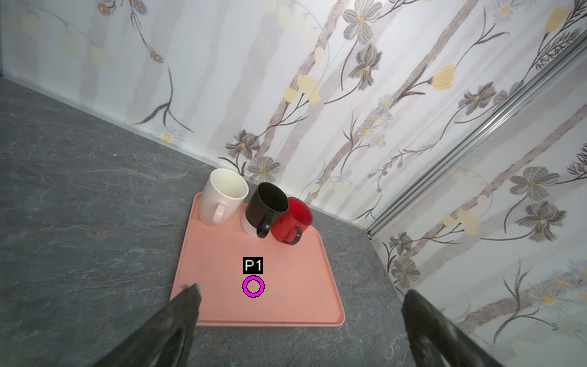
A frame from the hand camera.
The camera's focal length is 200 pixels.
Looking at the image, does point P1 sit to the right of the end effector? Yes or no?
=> no
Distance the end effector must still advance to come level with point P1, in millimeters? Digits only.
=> 218
